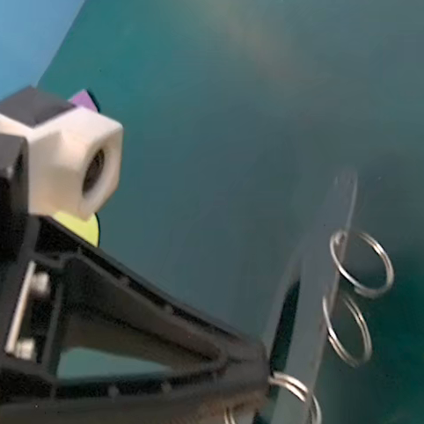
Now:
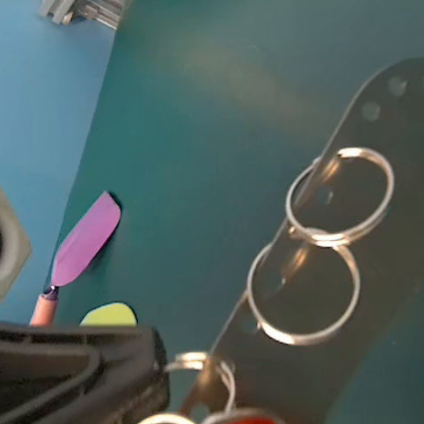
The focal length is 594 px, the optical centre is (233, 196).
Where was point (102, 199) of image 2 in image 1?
[80, 96]
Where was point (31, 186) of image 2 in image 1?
[5, 61]
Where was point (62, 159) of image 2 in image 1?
[37, 42]
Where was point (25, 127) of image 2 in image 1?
out of view
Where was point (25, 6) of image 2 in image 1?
out of view
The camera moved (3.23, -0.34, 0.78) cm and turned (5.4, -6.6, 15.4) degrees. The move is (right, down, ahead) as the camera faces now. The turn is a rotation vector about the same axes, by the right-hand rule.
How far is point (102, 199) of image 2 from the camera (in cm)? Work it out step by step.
Same point in image 1: (80, 96)
Lens distortion: small, but non-square pixels can throw off triangulation
Depth ≈ 54.7 cm
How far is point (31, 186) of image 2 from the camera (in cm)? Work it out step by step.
Same point in image 1: (5, 61)
Lens distortion: small, but non-square pixels can throw off triangulation
Depth ≈ 72.0 cm
